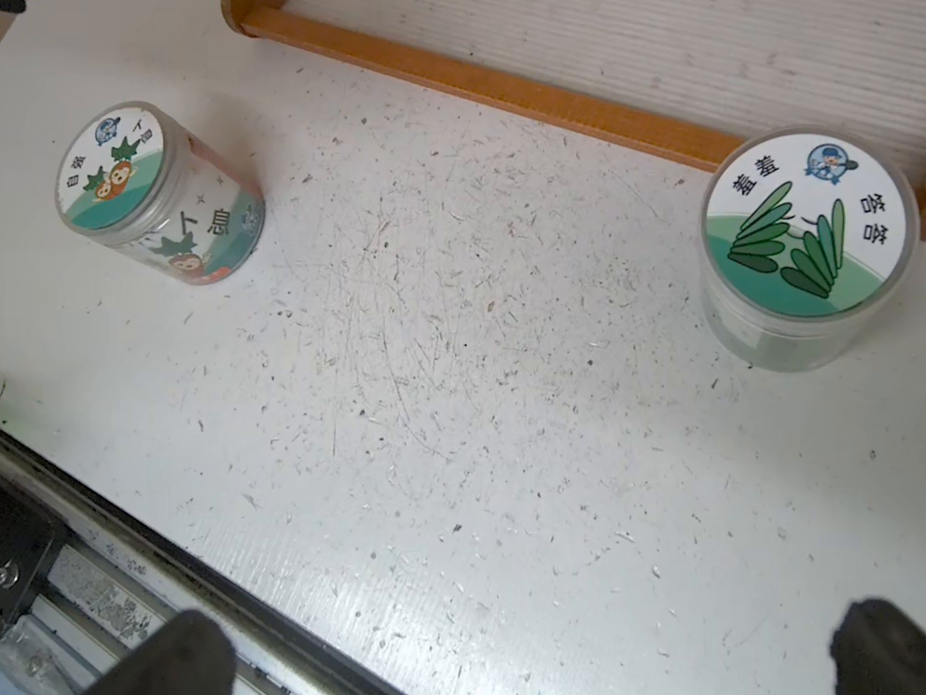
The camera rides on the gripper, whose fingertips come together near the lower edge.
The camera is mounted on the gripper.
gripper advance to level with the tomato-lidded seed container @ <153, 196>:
28 cm
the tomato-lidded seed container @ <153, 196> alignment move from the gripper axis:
left by 22 cm and down by 3 cm
